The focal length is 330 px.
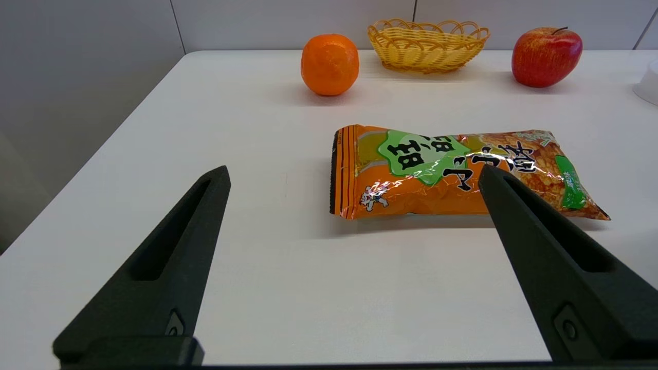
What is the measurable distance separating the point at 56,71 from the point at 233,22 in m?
0.351

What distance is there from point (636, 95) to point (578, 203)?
0.336 metres

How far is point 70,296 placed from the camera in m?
0.223

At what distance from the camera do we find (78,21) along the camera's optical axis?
1.819ft

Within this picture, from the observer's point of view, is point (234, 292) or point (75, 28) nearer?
point (234, 292)

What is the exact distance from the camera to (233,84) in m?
0.485

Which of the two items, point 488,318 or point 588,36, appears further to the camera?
point 588,36

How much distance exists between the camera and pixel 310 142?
367 mm

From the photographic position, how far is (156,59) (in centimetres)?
60.1

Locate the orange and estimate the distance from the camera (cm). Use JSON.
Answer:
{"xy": [330, 63], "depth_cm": 40.4}

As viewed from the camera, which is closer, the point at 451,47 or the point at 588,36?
the point at 451,47

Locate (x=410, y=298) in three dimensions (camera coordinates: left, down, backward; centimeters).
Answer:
(-5.2, 7.3, -22.3)

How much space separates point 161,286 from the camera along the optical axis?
7.1cm

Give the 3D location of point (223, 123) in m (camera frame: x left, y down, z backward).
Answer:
(0.133, -0.080, -0.398)

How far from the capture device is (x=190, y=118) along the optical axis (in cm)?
40.7

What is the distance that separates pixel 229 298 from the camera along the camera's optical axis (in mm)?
222

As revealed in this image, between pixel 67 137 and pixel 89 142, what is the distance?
4.4cm

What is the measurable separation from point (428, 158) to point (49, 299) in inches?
11.31
